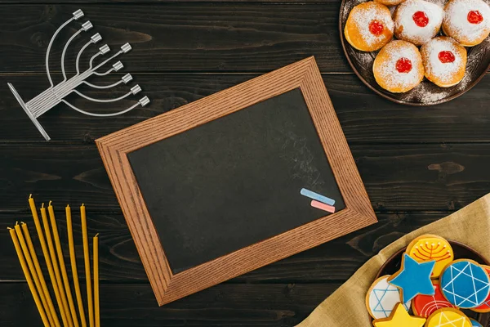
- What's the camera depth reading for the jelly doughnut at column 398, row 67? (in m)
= 1.02
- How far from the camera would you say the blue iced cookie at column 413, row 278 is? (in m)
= 1.03
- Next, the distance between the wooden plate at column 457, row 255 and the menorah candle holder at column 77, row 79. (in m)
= 0.69
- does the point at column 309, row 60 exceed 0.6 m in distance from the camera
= yes
